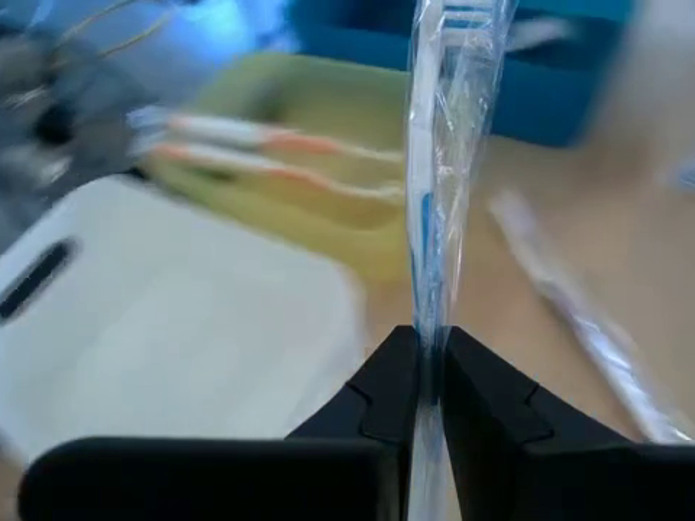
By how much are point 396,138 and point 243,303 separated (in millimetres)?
162

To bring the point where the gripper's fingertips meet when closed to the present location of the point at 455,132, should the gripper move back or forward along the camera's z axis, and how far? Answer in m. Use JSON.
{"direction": "forward", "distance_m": 0.023}

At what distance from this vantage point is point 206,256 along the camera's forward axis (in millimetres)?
291

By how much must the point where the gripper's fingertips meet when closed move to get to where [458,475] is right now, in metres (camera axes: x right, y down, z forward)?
(0.002, 0.019, -0.025)

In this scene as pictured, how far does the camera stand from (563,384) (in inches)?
9.30

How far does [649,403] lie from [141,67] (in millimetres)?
2230

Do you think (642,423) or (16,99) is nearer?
(642,423)

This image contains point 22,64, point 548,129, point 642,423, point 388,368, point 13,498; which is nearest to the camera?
point 388,368

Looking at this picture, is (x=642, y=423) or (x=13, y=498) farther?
(x=13, y=498)

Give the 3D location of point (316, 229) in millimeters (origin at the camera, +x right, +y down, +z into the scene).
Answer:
(-17, -17, 260)

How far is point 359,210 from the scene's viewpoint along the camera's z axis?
0.32m

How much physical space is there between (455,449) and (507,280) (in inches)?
8.21

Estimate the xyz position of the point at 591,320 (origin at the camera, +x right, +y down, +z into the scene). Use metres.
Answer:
(0.133, 0.033, 0.245)

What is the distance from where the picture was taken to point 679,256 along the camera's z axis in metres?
0.26

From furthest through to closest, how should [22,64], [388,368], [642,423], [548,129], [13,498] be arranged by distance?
[22,64] > [548,129] > [13,498] > [642,423] > [388,368]

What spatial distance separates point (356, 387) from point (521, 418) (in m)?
0.03

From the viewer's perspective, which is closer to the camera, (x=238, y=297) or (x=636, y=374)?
(x=636, y=374)

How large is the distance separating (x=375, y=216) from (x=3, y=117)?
1.53 m

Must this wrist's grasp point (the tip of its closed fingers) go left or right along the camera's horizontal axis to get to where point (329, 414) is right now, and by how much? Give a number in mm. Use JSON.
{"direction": "left", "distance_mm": 20}

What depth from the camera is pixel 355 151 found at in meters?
0.33

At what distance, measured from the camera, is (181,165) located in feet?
1.02

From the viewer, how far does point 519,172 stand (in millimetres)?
323

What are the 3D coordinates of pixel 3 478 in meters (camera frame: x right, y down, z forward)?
(-0.196, 0.125, 0.279)

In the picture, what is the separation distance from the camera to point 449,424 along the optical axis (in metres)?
0.09

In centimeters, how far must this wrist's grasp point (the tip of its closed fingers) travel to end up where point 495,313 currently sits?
17.3

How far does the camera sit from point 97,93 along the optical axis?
4.740 ft

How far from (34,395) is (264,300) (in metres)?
0.14
